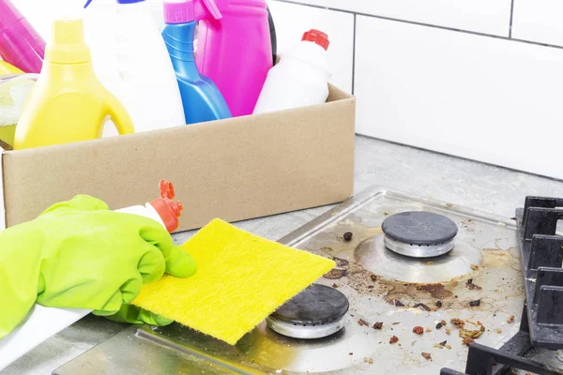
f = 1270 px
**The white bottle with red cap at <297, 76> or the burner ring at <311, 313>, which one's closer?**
the burner ring

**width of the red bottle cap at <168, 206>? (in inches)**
roughly 1.1 inches

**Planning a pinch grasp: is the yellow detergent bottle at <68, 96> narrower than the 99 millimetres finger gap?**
no

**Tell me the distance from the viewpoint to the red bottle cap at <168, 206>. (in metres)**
roughly 1.332 metres

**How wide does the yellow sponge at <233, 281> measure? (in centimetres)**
roughly 11.9 centimetres

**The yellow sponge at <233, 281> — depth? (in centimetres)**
roughly 129.3 centimetres

